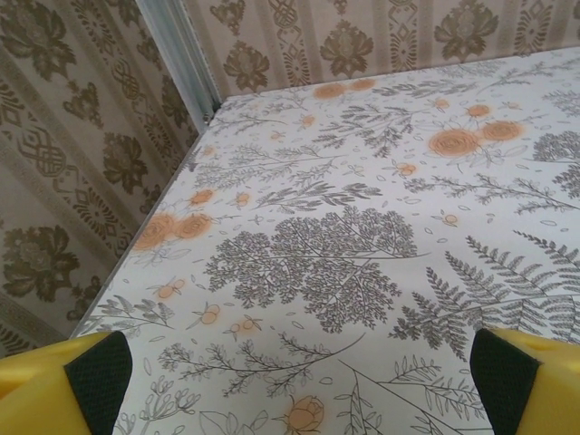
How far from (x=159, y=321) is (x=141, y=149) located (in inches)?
9.86

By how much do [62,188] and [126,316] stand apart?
149mm

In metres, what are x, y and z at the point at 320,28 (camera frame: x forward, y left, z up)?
(0.444, -0.034, 0.240)

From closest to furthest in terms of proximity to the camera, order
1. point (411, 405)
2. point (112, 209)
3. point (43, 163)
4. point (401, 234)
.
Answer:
point (411, 405), point (401, 234), point (43, 163), point (112, 209)

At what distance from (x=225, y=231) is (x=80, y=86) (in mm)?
213

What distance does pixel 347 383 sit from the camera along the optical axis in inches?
7.45

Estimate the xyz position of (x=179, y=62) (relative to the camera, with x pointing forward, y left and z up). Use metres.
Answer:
(0.472, 0.153, 0.210)

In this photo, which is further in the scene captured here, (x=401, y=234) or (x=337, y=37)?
(x=337, y=37)

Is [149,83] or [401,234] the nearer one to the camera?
[401,234]

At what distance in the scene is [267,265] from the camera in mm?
262

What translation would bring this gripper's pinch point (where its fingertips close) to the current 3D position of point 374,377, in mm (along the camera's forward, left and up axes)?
(95, -42, -51)

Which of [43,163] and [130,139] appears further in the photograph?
[130,139]

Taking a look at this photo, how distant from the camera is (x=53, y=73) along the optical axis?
1.044 ft

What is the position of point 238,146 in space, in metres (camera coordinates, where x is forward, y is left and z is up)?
(0.393, 0.060, 0.080)

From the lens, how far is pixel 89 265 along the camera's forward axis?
347mm

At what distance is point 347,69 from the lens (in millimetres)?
473

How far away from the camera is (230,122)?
0.439 metres

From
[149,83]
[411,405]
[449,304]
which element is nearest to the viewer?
[411,405]

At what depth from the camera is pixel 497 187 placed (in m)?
0.261

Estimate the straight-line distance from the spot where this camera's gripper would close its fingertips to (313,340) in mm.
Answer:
125

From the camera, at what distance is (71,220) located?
331 millimetres

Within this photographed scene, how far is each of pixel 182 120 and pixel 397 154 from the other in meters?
0.326

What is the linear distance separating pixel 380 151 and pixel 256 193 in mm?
120

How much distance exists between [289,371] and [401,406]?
0.063 meters

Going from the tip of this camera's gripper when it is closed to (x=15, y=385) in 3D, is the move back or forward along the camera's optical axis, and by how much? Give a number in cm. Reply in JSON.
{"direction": "back", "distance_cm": 2.5}

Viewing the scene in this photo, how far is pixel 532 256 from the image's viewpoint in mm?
215

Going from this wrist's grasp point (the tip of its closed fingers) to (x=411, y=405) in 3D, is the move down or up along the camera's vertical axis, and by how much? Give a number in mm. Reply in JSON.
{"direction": "down", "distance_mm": 59}
